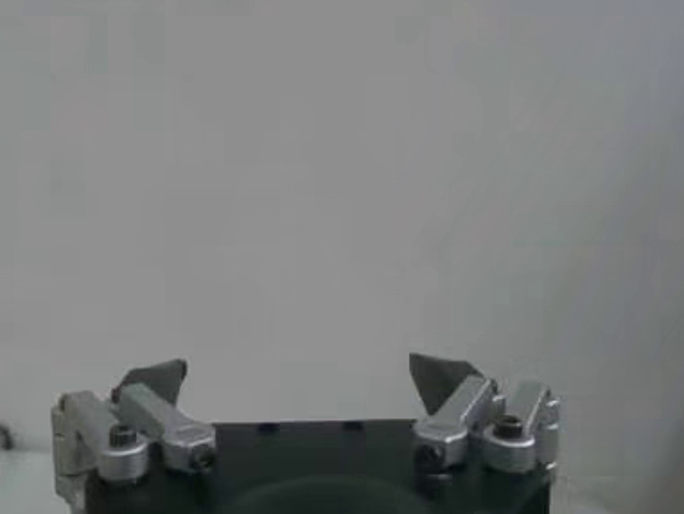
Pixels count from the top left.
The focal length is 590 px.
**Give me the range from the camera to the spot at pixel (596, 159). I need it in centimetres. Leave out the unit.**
43.1

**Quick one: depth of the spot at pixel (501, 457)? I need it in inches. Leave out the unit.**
6.1

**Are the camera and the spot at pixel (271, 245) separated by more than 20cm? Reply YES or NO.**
YES

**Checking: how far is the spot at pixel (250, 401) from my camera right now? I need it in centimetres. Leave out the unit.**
46.0

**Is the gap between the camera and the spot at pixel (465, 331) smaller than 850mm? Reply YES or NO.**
YES

